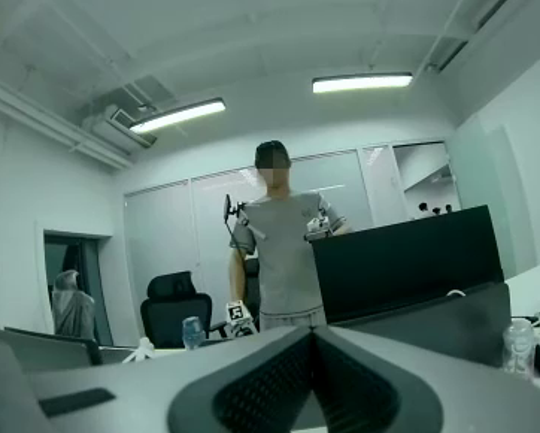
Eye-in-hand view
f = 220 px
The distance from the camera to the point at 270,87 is 3.093 m.
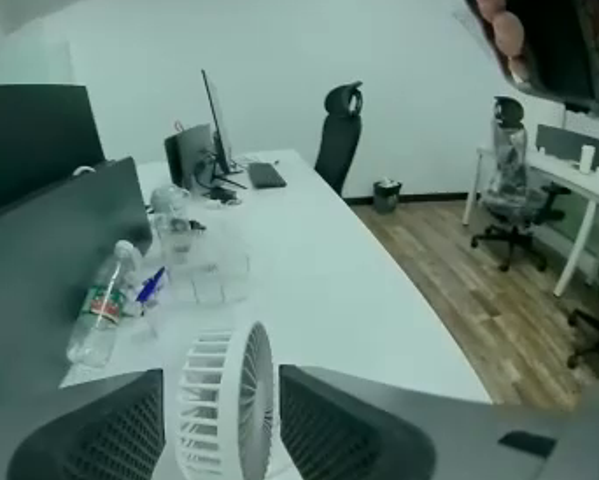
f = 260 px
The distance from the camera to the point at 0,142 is 0.254 m.
